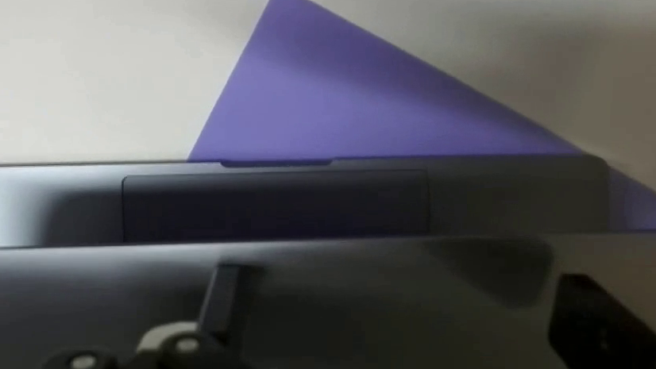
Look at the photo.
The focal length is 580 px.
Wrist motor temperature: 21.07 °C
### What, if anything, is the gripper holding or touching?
The gripper does not appear to be holding anything, although it is unclear whether it is touching the laptop.

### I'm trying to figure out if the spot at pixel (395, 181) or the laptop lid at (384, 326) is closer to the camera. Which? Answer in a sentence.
The nearer one is the laptop lid at (384, 326).

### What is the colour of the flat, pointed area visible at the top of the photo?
Purple

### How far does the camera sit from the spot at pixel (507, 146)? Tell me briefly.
About 28.0 cm.

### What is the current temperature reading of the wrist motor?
The wrist motor temperature is 21.07 °C.

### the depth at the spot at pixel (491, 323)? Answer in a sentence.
The depth is 17.3 cm.

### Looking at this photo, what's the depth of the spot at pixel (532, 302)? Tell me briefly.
Depth: 17.2 cm.

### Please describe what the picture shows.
The picture shows a partly open dark grey laptop, with its touchpad visible, over a purple area on a pale surface, and dark gripper parts at the lower edge.

